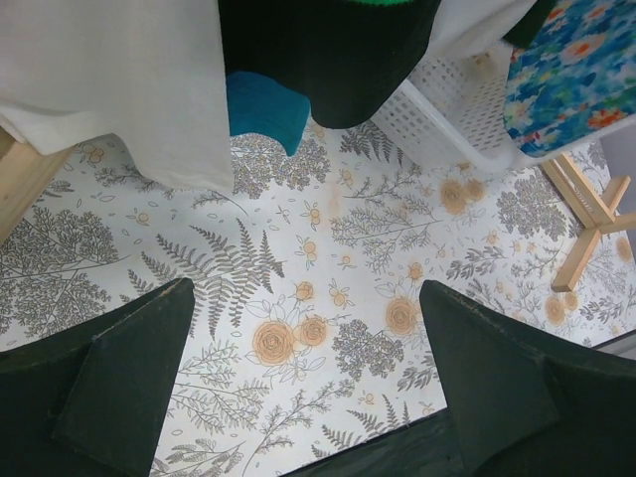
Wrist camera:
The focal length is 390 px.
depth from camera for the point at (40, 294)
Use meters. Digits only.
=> 0.291
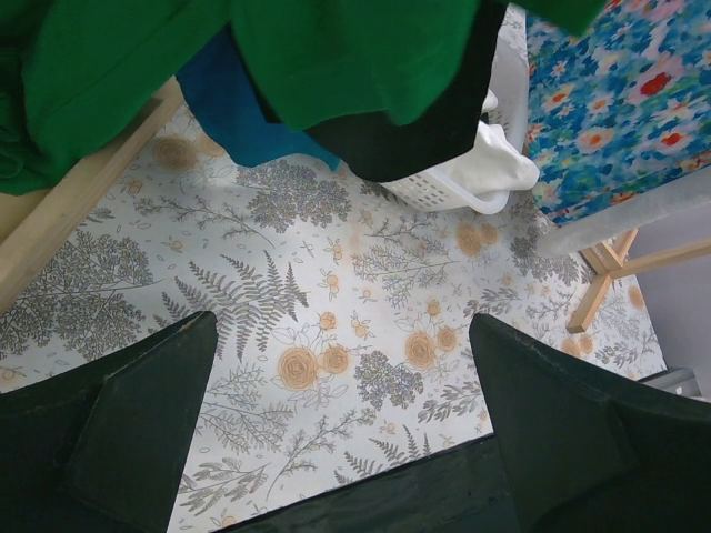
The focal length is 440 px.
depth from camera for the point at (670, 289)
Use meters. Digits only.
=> 0.743
